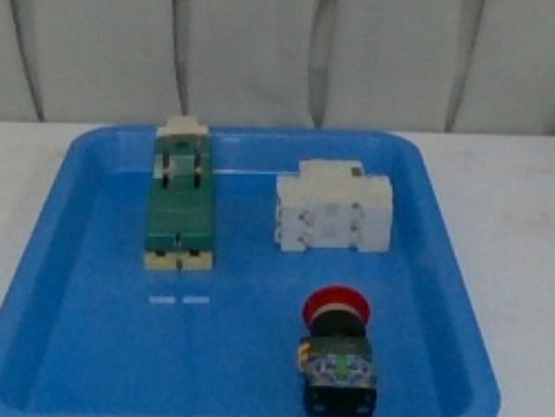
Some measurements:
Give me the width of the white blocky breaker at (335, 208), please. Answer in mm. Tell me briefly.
Roughly 76 millimeters.

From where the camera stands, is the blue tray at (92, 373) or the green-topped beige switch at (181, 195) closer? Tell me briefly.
That would be the blue tray.

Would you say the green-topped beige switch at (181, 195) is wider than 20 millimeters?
Yes

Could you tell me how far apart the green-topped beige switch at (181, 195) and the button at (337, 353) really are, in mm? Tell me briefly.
Straight line: 185 millimeters.

